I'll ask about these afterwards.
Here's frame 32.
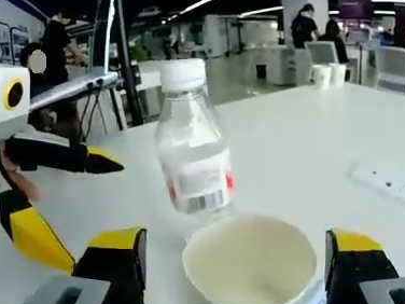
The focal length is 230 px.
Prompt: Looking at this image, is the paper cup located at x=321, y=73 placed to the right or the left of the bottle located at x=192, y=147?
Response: Right.

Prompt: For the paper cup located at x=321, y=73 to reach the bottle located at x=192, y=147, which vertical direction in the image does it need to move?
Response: Down.

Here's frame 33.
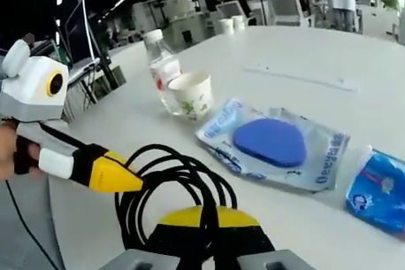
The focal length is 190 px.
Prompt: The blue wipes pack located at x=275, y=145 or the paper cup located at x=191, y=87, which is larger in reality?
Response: The blue wipes pack.

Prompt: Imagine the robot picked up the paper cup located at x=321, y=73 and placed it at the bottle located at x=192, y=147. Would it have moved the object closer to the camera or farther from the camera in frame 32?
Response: Closer.

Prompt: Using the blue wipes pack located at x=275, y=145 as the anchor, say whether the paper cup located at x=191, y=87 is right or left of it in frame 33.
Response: Left.

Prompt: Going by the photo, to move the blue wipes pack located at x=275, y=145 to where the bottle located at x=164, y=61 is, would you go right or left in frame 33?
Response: Left.

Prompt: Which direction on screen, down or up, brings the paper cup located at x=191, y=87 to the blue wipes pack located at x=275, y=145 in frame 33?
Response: Down.

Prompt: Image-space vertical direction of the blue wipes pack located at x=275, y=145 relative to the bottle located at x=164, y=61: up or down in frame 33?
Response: Down.

